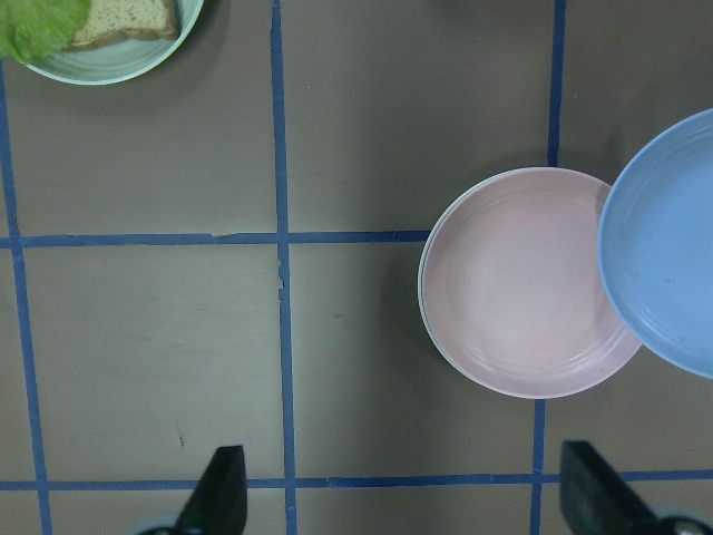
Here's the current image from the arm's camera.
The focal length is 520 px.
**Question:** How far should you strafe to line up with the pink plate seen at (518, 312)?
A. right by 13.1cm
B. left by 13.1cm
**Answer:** A. right by 13.1cm

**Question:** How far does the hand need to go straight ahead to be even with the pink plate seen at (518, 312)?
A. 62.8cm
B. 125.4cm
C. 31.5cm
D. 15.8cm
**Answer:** C. 31.5cm

